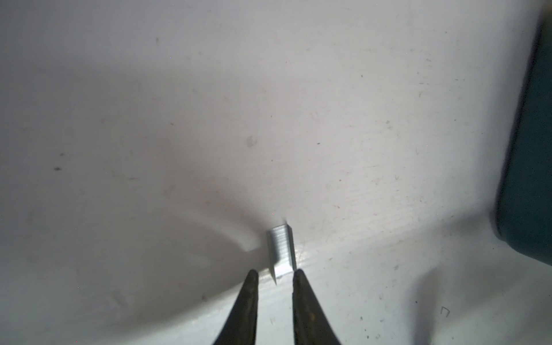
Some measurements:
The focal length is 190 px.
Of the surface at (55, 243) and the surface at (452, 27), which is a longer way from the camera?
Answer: the surface at (452, 27)
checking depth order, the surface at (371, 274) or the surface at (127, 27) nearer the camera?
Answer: the surface at (127, 27)
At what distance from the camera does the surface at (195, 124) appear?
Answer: 8.3 centimetres
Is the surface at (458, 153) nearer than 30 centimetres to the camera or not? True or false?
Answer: true
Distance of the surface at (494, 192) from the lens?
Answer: 17.1 centimetres
